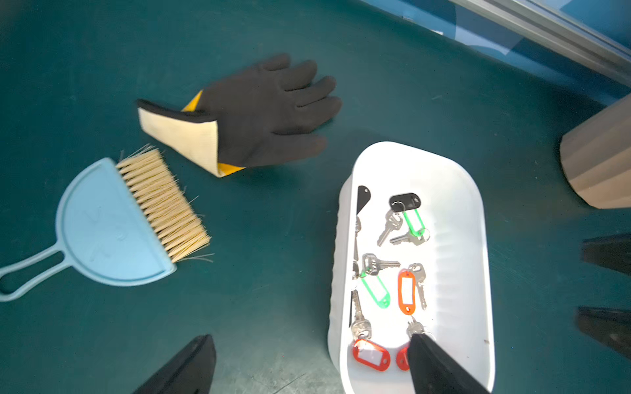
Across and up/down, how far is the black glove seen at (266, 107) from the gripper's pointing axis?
left: 5.1 centimeters, then up: 7.2 centimeters
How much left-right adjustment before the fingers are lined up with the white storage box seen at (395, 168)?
right: 9.7 centimeters
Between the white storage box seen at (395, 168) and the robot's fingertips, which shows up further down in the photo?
the robot's fingertips
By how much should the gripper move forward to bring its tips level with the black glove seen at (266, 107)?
20.4 centimeters
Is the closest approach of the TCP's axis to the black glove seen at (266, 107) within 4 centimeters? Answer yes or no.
no
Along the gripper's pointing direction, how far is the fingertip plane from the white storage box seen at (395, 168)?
18.6 centimeters
